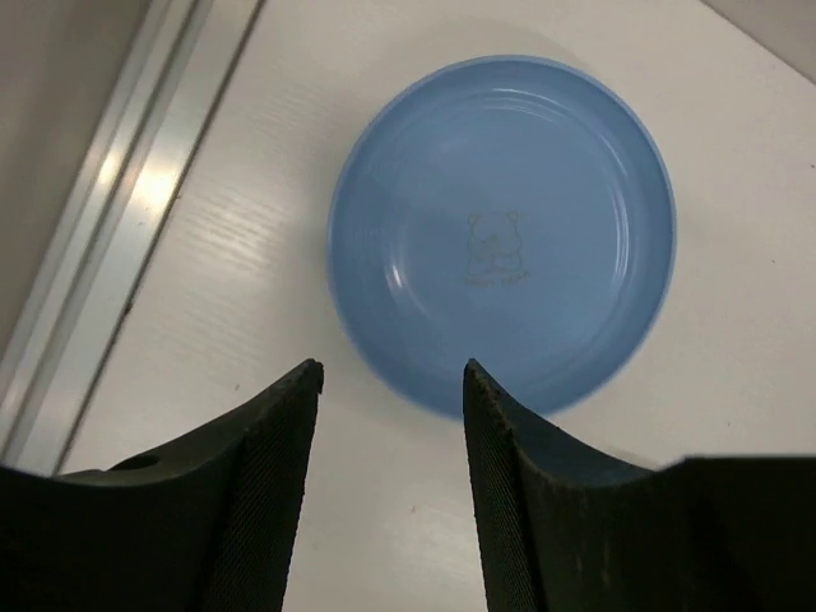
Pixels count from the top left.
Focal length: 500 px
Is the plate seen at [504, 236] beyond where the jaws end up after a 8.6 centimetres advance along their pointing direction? Yes
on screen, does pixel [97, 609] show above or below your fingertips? Below
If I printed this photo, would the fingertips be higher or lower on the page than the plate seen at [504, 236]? Lower
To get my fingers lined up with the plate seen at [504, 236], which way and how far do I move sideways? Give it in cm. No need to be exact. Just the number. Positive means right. 6
